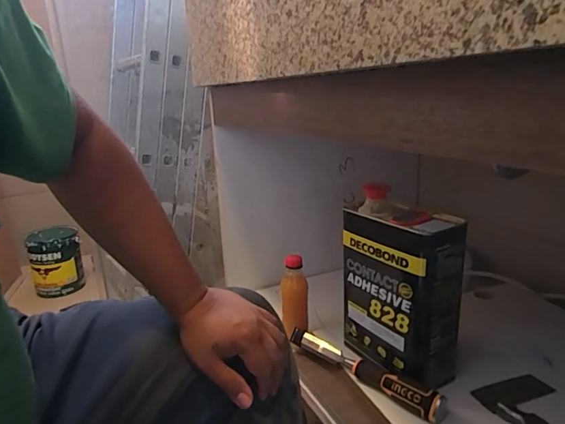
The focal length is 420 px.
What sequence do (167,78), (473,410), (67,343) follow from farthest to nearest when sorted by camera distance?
(167,78) → (473,410) → (67,343)

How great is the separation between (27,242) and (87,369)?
1.097m

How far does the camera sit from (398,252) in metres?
0.578

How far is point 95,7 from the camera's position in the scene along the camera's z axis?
31.79 inches

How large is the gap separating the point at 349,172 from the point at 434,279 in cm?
50.8

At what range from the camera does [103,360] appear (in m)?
0.427

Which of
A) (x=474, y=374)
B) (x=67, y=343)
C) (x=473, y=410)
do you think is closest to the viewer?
(x=67, y=343)

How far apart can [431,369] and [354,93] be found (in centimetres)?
39.1

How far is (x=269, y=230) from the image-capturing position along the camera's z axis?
1.019 m

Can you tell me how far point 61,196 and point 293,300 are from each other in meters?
0.459

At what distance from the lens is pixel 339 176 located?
40.79 inches

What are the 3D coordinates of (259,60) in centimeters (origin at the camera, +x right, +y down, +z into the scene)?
(-3.2, -20.7, 57.0)

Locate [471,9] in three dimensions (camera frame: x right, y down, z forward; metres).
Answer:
(0.120, -0.129, 0.278)

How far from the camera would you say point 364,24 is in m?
0.371

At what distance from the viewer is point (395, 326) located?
0.609 m

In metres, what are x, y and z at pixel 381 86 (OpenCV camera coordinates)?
(0.095, -0.122, 0.413)

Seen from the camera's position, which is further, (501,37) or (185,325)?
(185,325)

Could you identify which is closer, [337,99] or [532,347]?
[337,99]

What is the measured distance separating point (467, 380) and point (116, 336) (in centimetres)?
50.1

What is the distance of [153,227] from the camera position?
0.443 meters

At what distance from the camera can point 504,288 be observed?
35.80 inches

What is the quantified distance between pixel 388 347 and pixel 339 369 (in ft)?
0.308

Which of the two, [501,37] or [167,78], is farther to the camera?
[167,78]
